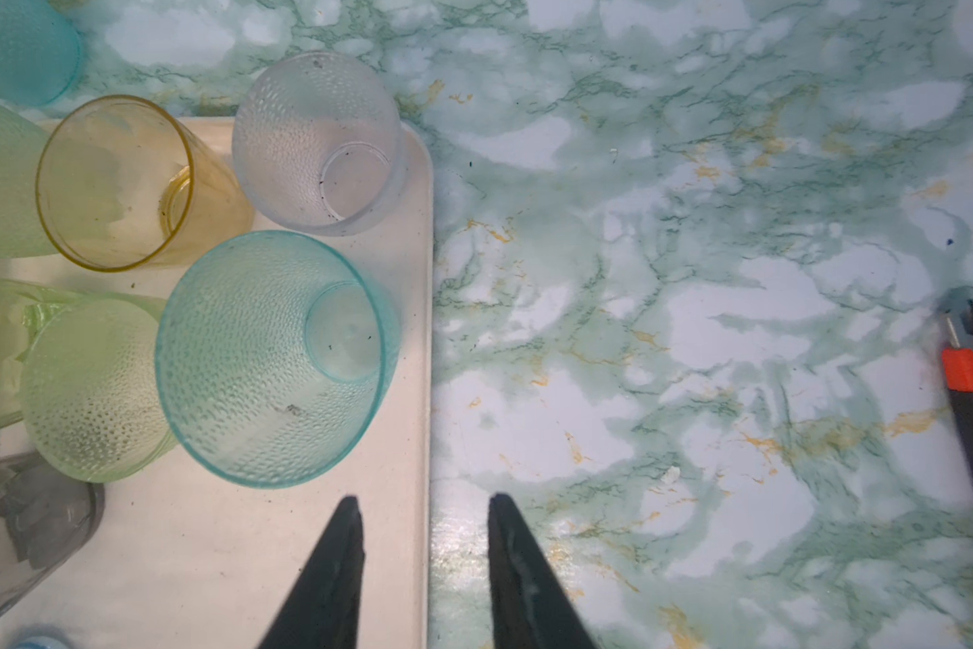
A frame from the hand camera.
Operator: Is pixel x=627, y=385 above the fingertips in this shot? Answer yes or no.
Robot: Yes.
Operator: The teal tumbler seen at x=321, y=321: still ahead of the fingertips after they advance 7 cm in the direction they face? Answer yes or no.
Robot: yes
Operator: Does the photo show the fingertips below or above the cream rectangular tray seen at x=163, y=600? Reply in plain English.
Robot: The fingertips appear above the cream rectangular tray seen at x=163, y=600 in the photo.
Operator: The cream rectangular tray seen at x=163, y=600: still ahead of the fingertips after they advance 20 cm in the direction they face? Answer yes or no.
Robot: no
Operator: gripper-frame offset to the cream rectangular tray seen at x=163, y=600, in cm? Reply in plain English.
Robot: The hand-frame displacement from the fingertips to the cream rectangular tray seen at x=163, y=600 is 14.7 cm left, 19.3 cm down and 9.0 cm forward.
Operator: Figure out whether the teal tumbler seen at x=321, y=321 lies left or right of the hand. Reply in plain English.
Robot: To line up with the teal tumbler seen at x=321, y=321, the gripper must shift left.
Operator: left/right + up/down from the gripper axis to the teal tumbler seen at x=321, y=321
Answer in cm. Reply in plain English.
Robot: Aligning the claw with the teal tumbler seen at x=321, y=321 in the tool frame takes 5.5 cm left and 6.0 cm down.
